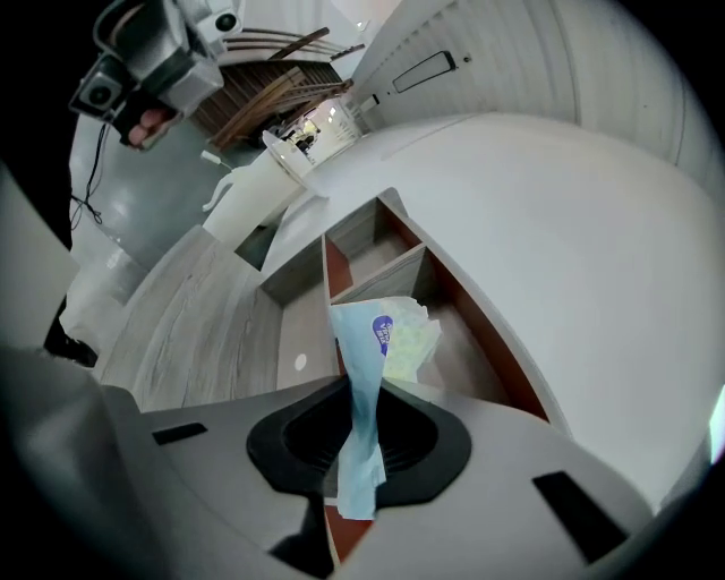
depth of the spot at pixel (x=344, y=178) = 56.1 in.
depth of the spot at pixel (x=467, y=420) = 1.9 in.
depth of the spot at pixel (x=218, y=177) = 47.6 in.
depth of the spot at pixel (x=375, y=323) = 3.9 in.
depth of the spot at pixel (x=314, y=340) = 19.4 in.
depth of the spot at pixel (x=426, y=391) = 3.1 in.
